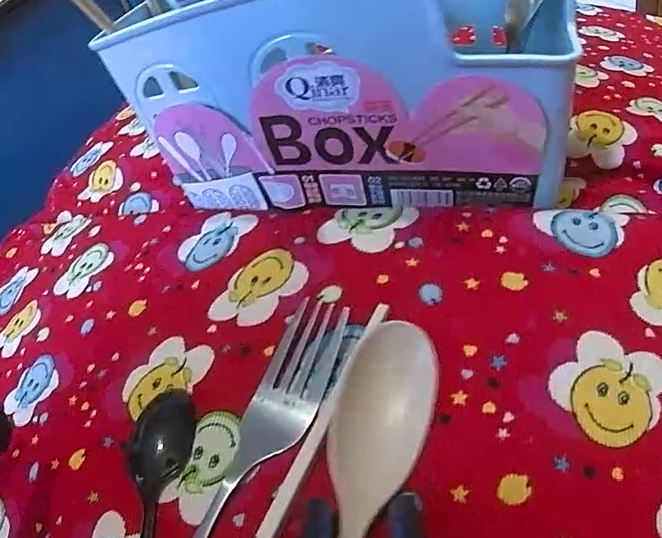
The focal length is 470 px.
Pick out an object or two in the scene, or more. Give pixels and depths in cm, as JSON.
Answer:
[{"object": "red flowered cloth", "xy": [584, 289], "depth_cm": 14.6}, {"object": "thin white stick", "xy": [302, 473], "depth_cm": 12.5}, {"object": "light-blue utensil box", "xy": [356, 116], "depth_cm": 17.2}, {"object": "beige spoon", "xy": [382, 397], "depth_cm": 13.1}, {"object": "black spoon", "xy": [161, 442], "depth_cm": 14.8}, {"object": "steel fork", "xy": [292, 397], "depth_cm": 14.8}]

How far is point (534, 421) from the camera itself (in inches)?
4.73

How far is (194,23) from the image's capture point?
0.500ft

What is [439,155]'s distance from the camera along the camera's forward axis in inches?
6.99

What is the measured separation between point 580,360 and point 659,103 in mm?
201

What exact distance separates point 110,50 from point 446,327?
0.587 ft

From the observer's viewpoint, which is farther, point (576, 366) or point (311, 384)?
point (311, 384)

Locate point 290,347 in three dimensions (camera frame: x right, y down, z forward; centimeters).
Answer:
(-1.4, 2.7, 16.3)

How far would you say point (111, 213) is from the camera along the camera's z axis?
0.989 feet

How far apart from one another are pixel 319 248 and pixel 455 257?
5.6 cm

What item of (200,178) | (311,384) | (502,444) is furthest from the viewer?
(200,178)

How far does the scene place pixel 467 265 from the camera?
0.17 m

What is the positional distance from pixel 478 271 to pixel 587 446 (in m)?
0.07

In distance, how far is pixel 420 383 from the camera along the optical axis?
0.13 meters

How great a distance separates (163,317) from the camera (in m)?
0.19

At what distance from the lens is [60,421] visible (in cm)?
17.3

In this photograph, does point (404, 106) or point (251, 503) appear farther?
point (404, 106)

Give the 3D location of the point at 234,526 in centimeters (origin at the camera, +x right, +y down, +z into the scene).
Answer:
(-3.1, 7.6, 12.3)
